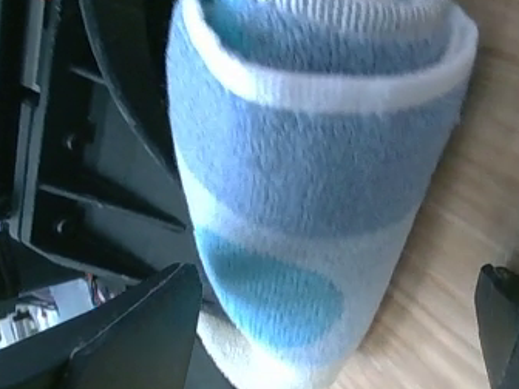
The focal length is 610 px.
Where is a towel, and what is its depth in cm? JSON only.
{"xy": [322, 50], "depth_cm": 11.0}
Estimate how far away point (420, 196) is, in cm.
14.9
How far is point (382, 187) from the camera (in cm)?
13.4
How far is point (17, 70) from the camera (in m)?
0.175
